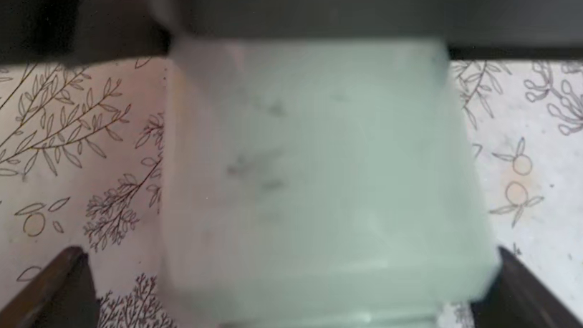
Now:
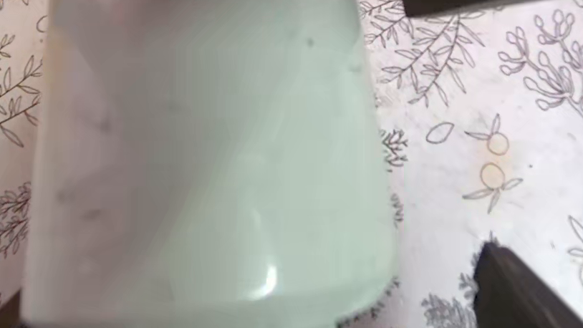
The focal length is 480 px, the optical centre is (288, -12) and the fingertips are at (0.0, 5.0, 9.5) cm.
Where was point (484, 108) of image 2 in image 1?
[510, 132]
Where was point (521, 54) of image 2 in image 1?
[545, 82]
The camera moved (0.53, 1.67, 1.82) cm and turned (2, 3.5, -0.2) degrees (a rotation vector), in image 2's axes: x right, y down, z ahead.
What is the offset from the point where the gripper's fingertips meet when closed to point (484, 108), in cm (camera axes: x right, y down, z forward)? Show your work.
In image 1: (510, 132)
Lens distortion: small
With the camera's turn undone = (510, 132) rotated by (-2, -3.5, 0.2) degrees = (477, 147)
Disparity in y = 147 - 108 = 39 px
Pixels from centre = 147 - (-12) = 159 px
Depth = (focal length * move down - pixels from centre * move ahead) / disparity = (480 * 1.67 - 159 * 1.82) / 39 = (801.6 - 289.38) / 39 = 512.22 / 39 = 13.1 cm
Right of the camera ≈ 5.4 cm
Down from the camera ≈ 3.1 cm
From the fingertips = (right, down, depth) - fingertips = (5.4, 3.1, 13.1) - (0.0, 5.0, 9.5) = (5.4, -1.9, 3.6) cm
Between the fingers? no
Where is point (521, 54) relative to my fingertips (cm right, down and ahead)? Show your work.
In image 1: (545, 82)
Lens distortion: small
With the camera's turn undone = (545, 82) rotated by (-2, -3.5, 0.2) degrees = (510, 97)
Disparity in y = 97 - 54 = 43 px
Pixels from centre = 97 - (-12) = 109 px
Depth = (focal length * move down - pixels from centre * move ahead) / disparity = (480 * 1.67 - 109 * 1.82) / 43 = (801.6 - 198.38) / 43 = 603.22 / 43 = 14.0 cm
Right of the camera = (x - centre x) * depth / focal length = (521 - 288) * 14.0 / 480 = 6.8 cm
Down from the camera = (y - centre y) * depth / focal length = (54 - (-12)) * 14.0 / 480 = 1.9 cm
From the fingertips = (right, down, depth) - fingertips = (6.8, 1.9, 14.0) - (0.0, 5.0, 9.5) = (6.8, -3.1, 4.5) cm
Between the fingers? no
